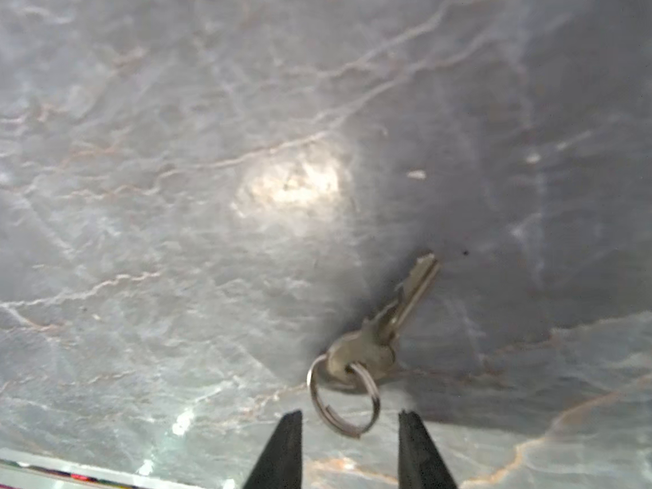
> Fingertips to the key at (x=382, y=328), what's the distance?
1.1 inches.
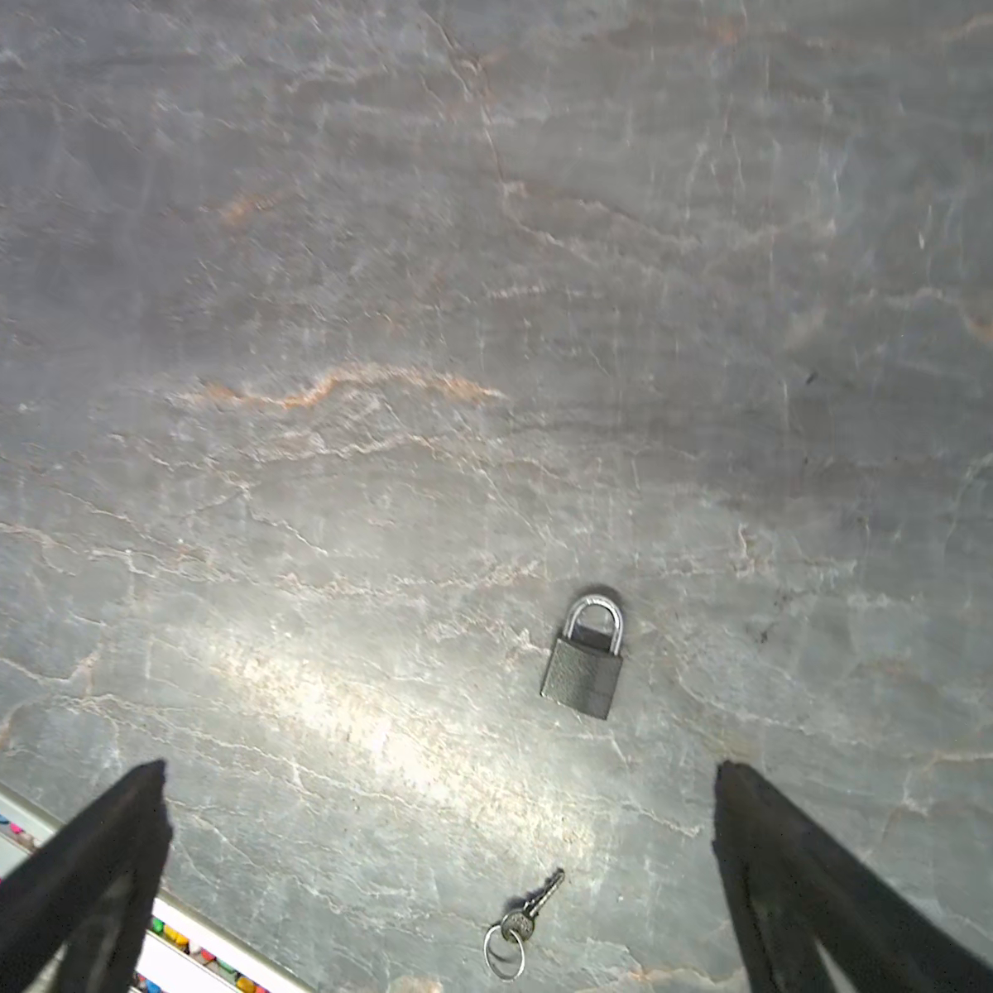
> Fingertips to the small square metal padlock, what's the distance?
7.0 inches.
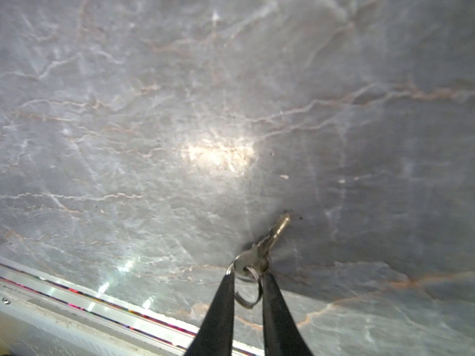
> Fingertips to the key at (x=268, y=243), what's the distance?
1.0 inches.
